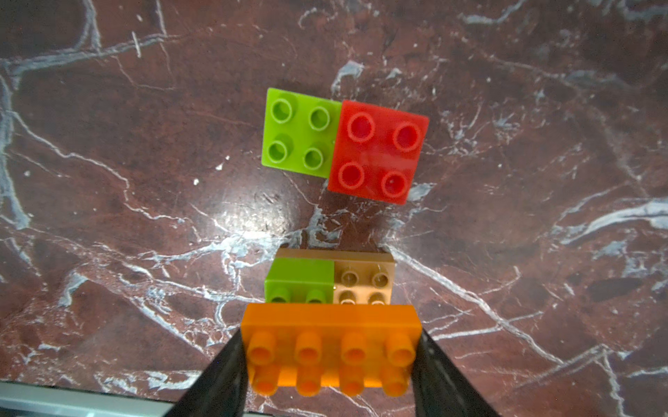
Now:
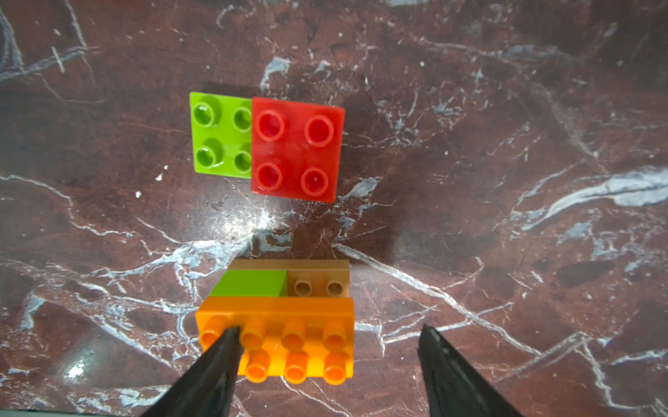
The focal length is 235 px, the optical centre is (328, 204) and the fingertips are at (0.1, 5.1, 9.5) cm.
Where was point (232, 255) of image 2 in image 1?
[280, 248]
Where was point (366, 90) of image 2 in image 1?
[433, 100]
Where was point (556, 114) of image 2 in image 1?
[607, 137]
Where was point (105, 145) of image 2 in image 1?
[170, 131]
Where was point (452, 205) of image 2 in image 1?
[499, 215]
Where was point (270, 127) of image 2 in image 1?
[359, 129]
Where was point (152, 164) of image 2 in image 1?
[215, 154]
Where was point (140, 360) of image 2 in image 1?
[173, 344]
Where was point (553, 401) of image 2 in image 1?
[569, 409]
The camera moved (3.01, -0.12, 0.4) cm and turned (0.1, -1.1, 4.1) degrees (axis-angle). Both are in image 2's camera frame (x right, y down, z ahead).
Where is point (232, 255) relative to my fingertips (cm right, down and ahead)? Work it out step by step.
Match in image 1: (280, 248)
Lens distortion: small
Without the rotation = (280, 248) rotated by (-0.1, 1.1, -4.1) degrees = (288, 251)
Disparity in x = 288 − 232 = 56 px
Pixels from centre = 288 − 328 = -40 px
Depth = (focal length × move right − pixels from centre × move ahead) ÷ disparity = (235 × 3.01 − (-40) × 0.4) ÷ 56 = (707.35 − (-16)) ÷ 56 = 723.35 ÷ 56 = 12.9 cm
Right of the camera ≈ -5.3 cm
Down from the camera ≈ 2.6 cm
Offset = (right, down, depth) − fingertips = (-5.3, 2.6, 12.9) − (0.1, 5.1, 9.5) = (-5.4, -2.5, 3.4) cm
Would closing now pinch that exact spot? no
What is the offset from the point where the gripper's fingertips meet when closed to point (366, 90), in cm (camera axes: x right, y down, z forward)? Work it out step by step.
Match in image 1: (433, 100)
Lens distortion: small
Without the rotation = (433, 100) rotated by (-0.1, 1.1, -4.1) degrees = (431, 92)
Disparity in x = 431 − 366 = 65 px
Pixels from centre = 431 − 328 = 103 px
Depth = (focal length × move right − pixels from centre × move ahead) ÷ disparity = (235 × 3.01 − 103 × 0.4) ÷ 65 = (707.35 − 41.2) ÷ 65 = 666.15 ÷ 65 = 10.2 cm
Right of the camera ≈ 1.7 cm
Down from the camera ≈ -4.6 cm
Offset = (right, down, depth) − fingertips = (1.7, -4.6, 10.2) − (0.1, 5.1, 9.5) = (1.6, -9.7, 0.7) cm
Would closing now pinch that exact spot? no
